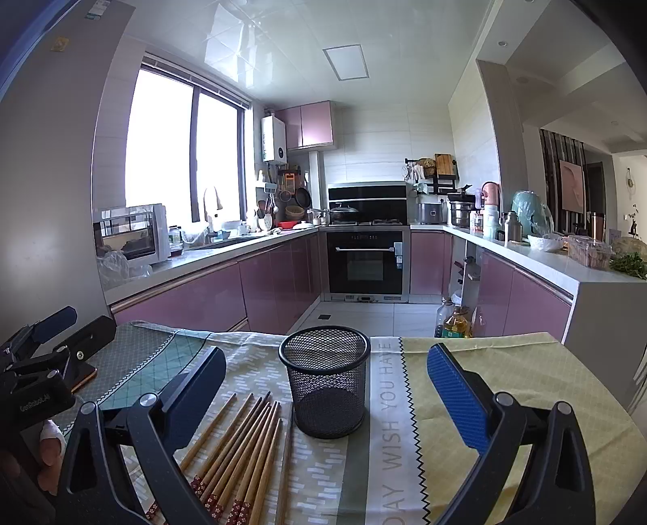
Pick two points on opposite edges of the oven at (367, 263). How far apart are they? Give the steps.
Physical span ≈ 86.2 cm
Edge pixels: (323, 263), (409, 264)
Span in pixels = √((409 − 323)² + (264 − 263)²) = 86 px
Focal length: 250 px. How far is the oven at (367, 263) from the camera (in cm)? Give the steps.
Distance from the camera = focal length × physical span / span in pixels = 250 × 86.2 / 86 = 250.6 cm
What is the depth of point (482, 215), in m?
1.511
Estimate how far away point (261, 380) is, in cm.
32.4
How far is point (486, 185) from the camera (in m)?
1.378
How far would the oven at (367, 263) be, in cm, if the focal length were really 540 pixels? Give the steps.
Distance from the camera = focal length × physical span / span in pixels = 540 × 86.2 / 86 = 541.3 cm
